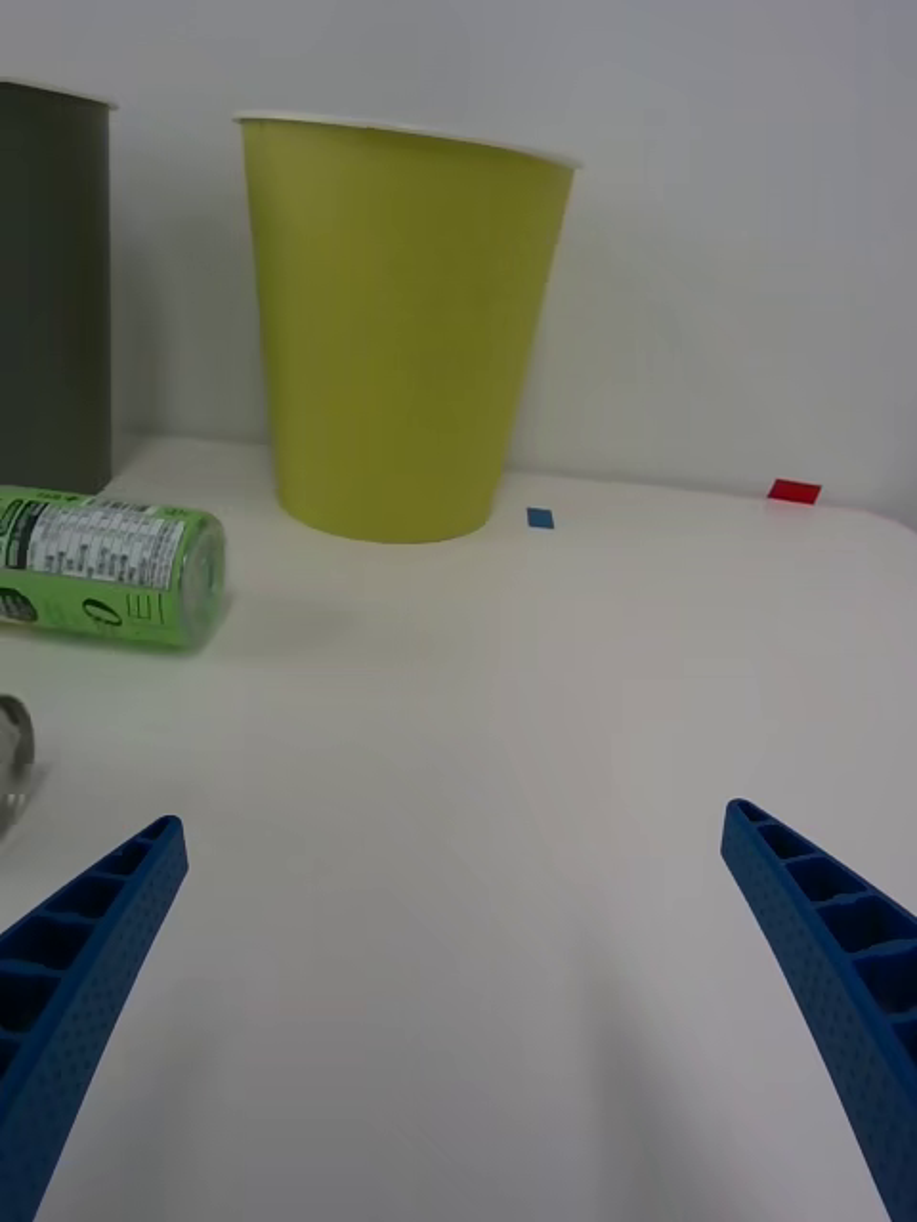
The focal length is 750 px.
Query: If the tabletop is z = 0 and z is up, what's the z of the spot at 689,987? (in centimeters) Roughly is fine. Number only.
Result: 0
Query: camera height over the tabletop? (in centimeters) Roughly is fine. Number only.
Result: 20
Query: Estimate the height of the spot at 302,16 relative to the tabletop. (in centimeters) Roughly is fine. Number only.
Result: 29
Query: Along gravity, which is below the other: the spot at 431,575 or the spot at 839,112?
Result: spot at 431,575
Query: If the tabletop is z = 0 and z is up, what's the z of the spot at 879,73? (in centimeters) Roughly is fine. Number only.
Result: 31
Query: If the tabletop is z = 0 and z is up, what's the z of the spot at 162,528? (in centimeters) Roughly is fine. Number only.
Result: 6
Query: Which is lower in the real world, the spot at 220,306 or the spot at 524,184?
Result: spot at 220,306
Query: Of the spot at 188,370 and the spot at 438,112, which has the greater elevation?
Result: spot at 438,112
